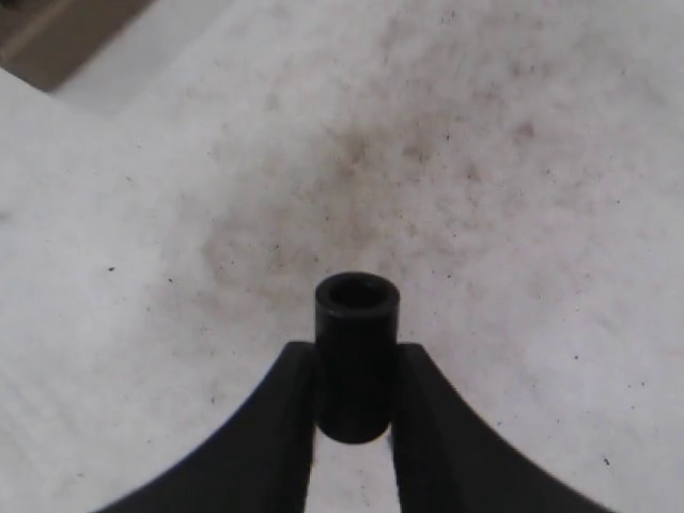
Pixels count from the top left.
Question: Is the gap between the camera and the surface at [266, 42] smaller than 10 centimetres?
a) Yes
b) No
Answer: b)

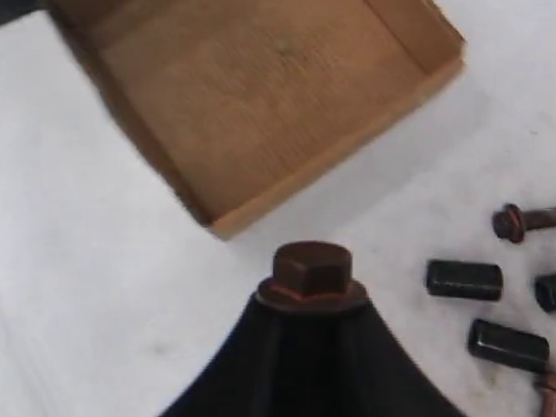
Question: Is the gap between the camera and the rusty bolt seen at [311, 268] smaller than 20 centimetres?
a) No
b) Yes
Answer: b)

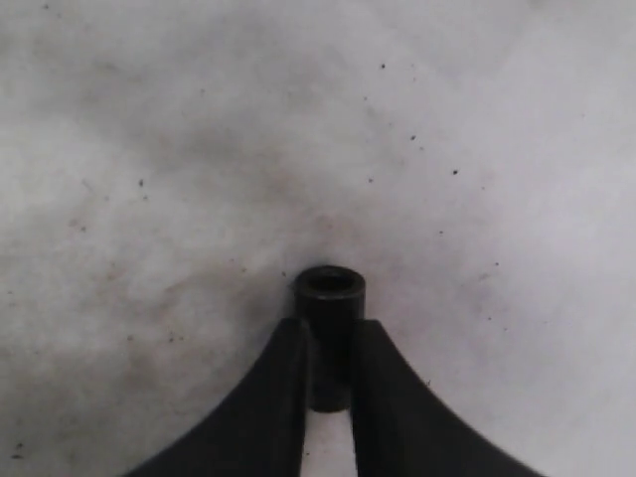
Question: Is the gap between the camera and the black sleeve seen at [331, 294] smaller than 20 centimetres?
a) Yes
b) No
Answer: a)

